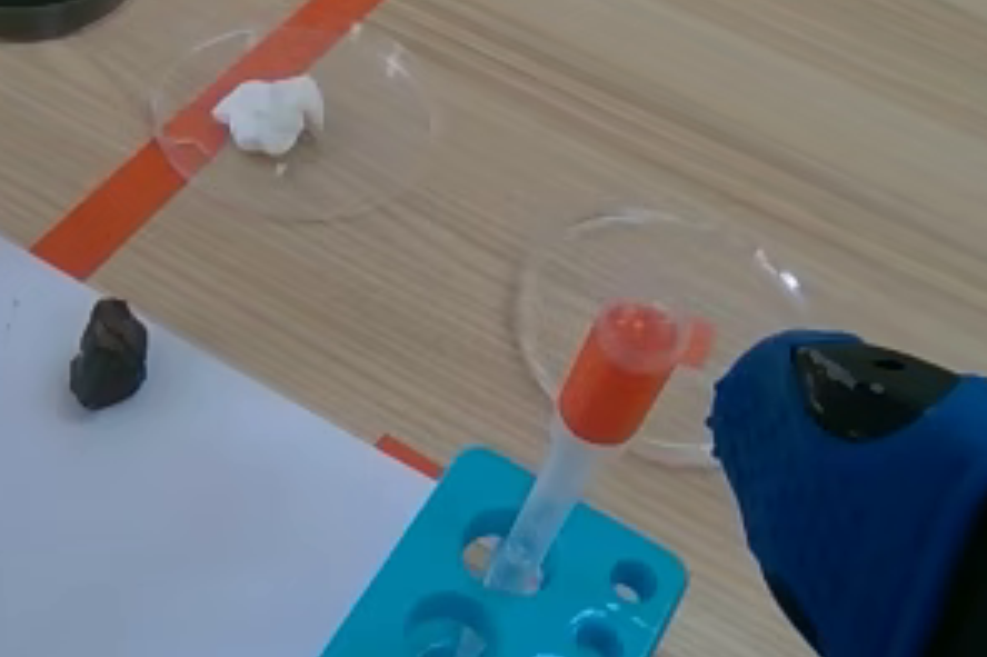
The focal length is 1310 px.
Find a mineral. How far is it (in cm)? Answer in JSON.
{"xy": [111, 358], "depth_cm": 33.7}
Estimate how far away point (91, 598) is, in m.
0.315
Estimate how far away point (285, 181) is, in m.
0.408
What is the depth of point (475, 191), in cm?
41.6
